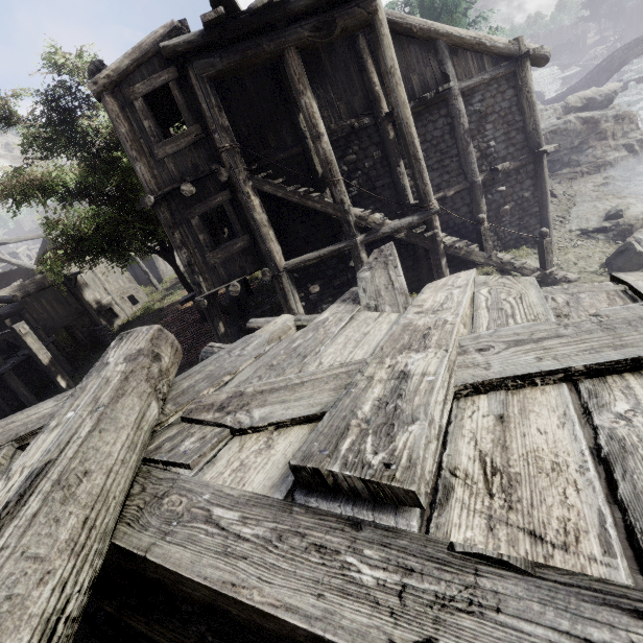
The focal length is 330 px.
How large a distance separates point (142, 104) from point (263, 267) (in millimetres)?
4709

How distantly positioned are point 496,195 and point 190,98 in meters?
10.2

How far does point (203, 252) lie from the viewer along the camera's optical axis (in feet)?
29.9

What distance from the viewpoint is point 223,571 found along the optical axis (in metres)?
1.10

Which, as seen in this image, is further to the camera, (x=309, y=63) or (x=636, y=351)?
(x=309, y=63)

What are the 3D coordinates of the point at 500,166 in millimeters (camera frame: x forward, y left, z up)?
(11090, -5939, 5149)

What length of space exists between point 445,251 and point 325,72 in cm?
639

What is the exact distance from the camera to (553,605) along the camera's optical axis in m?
0.84

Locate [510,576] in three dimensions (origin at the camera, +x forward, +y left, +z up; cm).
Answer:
(92, -51, -69)

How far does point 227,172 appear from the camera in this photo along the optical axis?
829 centimetres

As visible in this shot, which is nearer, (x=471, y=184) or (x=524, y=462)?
(x=524, y=462)

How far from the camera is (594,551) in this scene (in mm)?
873

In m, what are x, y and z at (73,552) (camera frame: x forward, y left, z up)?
(1.04, 0.77, -0.72)

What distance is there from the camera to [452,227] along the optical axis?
12.1 meters

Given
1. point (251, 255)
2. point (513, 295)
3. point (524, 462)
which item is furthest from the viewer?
point (251, 255)

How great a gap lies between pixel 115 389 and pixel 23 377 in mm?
22743

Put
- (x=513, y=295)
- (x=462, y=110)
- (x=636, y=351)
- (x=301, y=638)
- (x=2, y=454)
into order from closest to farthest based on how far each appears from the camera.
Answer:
(x=301, y=638) → (x=636, y=351) → (x=2, y=454) → (x=513, y=295) → (x=462, y=110)

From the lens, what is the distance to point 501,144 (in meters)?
11.3

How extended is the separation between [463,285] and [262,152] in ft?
30.4

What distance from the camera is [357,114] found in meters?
10.4

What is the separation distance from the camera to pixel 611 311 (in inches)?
73.0

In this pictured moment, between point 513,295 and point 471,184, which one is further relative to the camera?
point 471,184

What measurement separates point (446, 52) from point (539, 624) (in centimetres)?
1325
